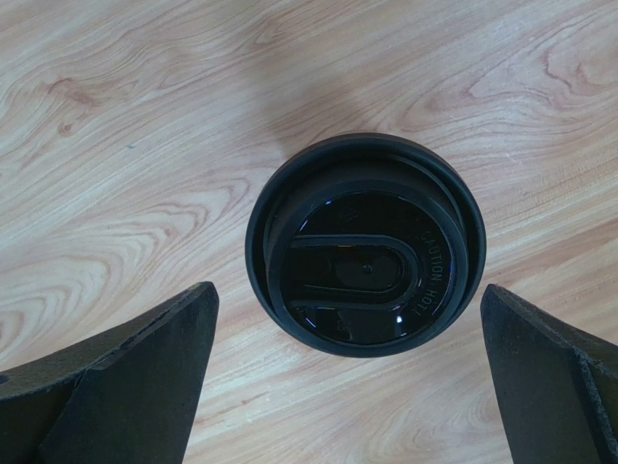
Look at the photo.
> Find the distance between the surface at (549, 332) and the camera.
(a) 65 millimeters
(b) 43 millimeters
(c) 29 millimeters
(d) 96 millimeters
d
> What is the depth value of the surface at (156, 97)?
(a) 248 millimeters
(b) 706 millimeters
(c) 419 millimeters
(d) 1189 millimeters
a
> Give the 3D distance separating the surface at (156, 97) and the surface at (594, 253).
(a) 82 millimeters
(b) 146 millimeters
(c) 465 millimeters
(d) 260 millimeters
d
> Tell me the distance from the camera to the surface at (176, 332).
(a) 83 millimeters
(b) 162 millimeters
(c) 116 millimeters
c
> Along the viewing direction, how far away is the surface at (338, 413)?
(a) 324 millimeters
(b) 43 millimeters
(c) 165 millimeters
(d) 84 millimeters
a
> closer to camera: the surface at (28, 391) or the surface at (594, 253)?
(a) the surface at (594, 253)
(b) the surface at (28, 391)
b
